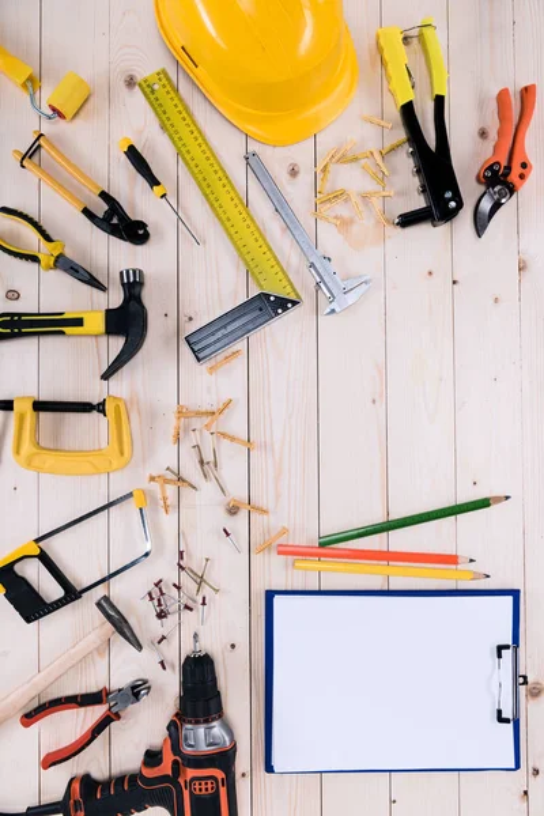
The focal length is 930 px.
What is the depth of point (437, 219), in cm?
108.4
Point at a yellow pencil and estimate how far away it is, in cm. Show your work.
Location: (386, 570)
Edges: (293, 565), (488, 577)
Size in pixels = √((488 − 293)² + (577 − 565)²) = 195 px
Physical size ≈ 22.8 cm
Distance from the camera = focal length × physical size / size in pixels = 930 × 22.8 / 195 = 108.7 cm
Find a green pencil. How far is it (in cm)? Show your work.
Location: (410, 521)
Edges: (320, 541), (509, 497)
Size in pixels = √((509 − 320)² + (541 − 497)²) = 194 px
Physical size ≈ 22.8 cm
Distance from the camera = focal length × physical size / size in pixels = 930 × 22.8 / 194 = 109.3 cm
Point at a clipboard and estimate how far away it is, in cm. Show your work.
Location: (393, 680)
Edges: (265, 683), (524, 677)
Size in pixels = √((524 − 265)² + (683 − 677)²) = 259 px
Physical size ≈ 30.5 cm
Distance from the camera = focal length × physical size / size in pixels = 930 × 30.5 / 259 = 109.5 cm
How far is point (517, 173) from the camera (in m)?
1.09
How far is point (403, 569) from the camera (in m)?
1.10
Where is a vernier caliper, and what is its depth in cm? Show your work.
Location: (313, 257)
Edges: (246, 154), (351, 305)
Size in pixels = √((351 − 246)² + (305 − 154)²) = 184 px
Physical size ≈ 21.6 cm
Distance from the camera = focal length × physical size / size in pixels = 930 × 21.6 / 184 = 109.2 cm
